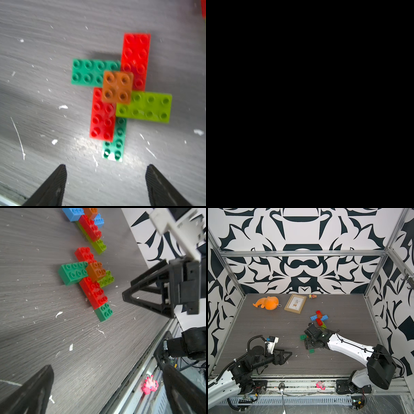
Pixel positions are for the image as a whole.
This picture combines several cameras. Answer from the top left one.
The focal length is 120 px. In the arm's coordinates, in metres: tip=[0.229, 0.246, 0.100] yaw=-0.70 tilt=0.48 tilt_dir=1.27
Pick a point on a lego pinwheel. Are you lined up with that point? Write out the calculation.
Lego pinwheel: pixel (118, 87)
Spot straight below the gripper: (118, 141)
Gap right in the picture ~ 0.004 m
Gap up in the picture ~ 0.067 m
Picture right, in the arm's axes = (cos(yaw), sin(yaw)) = (cos(-0.70), sin(-0.70)) = (0.765, -0.644)
Picture up, in the arm's axes = (-sin(yaw), cos(yaw)) = (0.644, 0.765)
Move = gap right * picture right + gap up * picture up = 0.004 * (0.765, -0.644) + 0.067 * (0.644, 0.765) = (0.046, 0.049) m
New position = tip + move = (0.229, 0.246) + (0.046, 0.049) = (0.275, 0.295) m
Length of the move = sqrt(0.046**2 + 0.049**2) = 0.067 m
Lined up (within 0.02 m)? 0.067 >= 0.02, so no
